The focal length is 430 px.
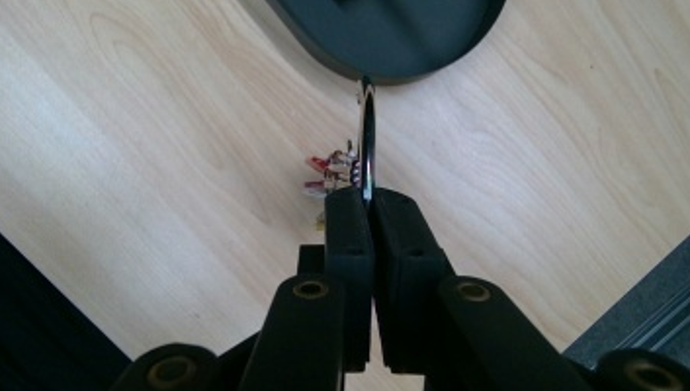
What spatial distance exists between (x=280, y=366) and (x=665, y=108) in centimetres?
38.8

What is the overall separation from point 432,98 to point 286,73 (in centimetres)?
10.4

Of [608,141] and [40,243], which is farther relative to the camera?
[608,141]

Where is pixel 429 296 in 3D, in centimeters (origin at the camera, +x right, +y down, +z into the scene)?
(1.6, 1.9, 8.0)

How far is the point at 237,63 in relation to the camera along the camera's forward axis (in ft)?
0.93

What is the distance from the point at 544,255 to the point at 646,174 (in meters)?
0.10

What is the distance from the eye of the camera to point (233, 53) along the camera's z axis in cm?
28.2

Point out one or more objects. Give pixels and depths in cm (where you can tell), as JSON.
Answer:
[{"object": "black oval tray", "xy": [397, 24], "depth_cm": 29.6}, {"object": "key ring", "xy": [366, 137]}]

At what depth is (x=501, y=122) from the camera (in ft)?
1.03

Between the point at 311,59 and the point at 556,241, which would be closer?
the point at 311,59

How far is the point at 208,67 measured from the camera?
28.1 centimetres

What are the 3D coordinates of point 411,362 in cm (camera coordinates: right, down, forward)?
(1.3, 3.3, 8.3)

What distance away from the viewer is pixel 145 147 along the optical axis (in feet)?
0.91

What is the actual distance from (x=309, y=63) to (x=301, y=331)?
0.831 feet

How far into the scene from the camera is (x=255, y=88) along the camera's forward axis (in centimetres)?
28.6

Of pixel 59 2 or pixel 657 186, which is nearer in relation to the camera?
pixel 59 2

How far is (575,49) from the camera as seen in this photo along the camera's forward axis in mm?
319

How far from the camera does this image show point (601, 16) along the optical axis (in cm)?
32.1
